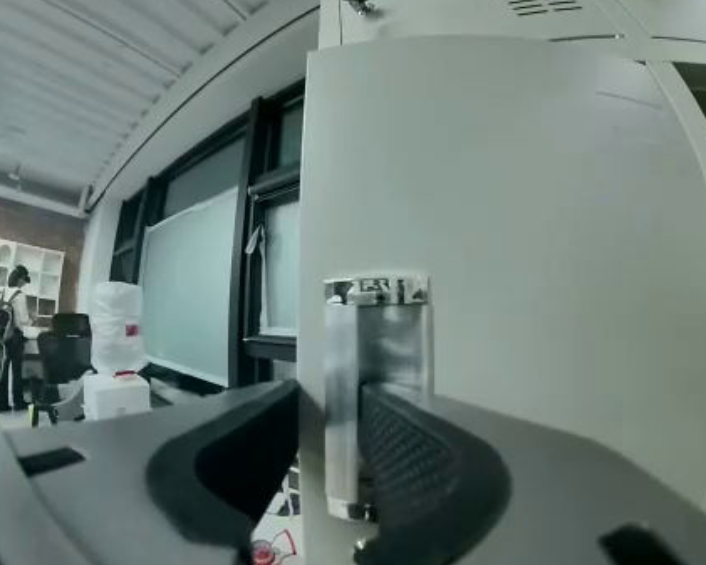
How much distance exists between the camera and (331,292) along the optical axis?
118 mm

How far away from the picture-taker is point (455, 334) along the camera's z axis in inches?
4.71

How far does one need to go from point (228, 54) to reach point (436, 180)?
1829 mm

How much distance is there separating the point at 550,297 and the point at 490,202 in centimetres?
6.1

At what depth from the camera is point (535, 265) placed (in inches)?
4.76

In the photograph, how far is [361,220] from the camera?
0.12 metres

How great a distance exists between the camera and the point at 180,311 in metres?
1.61

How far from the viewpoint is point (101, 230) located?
90.61 inches

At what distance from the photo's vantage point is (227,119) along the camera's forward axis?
1.54 meters

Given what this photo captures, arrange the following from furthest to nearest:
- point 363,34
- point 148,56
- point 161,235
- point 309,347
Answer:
point 161,235, point 148,56, point 363,34, point 309,347

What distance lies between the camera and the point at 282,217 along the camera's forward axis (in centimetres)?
125.7

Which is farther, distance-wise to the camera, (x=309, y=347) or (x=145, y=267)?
(x=145, y=267)

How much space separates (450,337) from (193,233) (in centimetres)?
199.5

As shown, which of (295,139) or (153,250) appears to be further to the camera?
(153,250)

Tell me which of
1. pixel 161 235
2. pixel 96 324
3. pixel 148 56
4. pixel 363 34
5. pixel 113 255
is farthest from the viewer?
pixel 113 255

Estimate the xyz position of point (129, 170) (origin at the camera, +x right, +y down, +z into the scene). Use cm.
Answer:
(-235.6, -116.7, 195.4)

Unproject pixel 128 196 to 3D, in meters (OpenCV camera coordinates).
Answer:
(-2.899, -1.072, 2.454)

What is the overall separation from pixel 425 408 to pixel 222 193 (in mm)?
1846

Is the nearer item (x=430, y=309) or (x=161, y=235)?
(x=430, y=309)

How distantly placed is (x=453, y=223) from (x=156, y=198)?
304.8cm

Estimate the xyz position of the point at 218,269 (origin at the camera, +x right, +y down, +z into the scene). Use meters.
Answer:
(-0.831, -0.075, 1.447)

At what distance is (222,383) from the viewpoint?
4.331 ft

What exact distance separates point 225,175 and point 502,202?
1939mm
